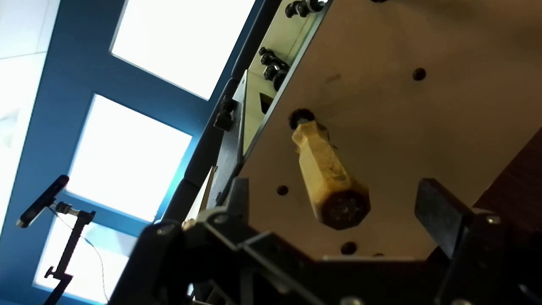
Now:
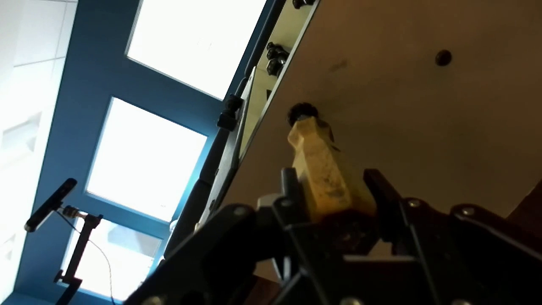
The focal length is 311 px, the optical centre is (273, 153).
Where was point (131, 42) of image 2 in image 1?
[115, 39]
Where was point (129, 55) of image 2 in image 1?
[114, 52]
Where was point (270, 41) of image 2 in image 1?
[262, 46]
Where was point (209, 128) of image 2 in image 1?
[194, 127]
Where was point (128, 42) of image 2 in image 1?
[112, 40]
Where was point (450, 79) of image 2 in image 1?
[425, 91]
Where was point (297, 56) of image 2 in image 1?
[299, 69]
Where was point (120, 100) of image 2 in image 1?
[103, 97]
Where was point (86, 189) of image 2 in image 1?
[66, 187]
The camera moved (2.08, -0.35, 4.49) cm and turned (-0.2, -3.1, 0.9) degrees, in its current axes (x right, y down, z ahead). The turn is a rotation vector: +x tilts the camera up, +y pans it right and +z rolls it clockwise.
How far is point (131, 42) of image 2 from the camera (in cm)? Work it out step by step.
Match in image 1: (115, 39)
Lens distortion: small
Without the rotation = (115, 39) rotated by (0.2, 3.1, -0.9) degrees = (134, 43)
Shift in x = 134 - 131 = 3 px, too small to triangulate
Estimated depth ≈ 366.8 cm
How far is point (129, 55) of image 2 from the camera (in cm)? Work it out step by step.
Match in image 1: (114, 52)
Lens distortion: small
Without the rotation = (114, 52) rotated by (0.2, 3.1, -0.9) degrees = (133, 56)
Shift in x = 133 - 129 = 4 px, too small to triangulate
Estimated depth ≈ 371.9 cm
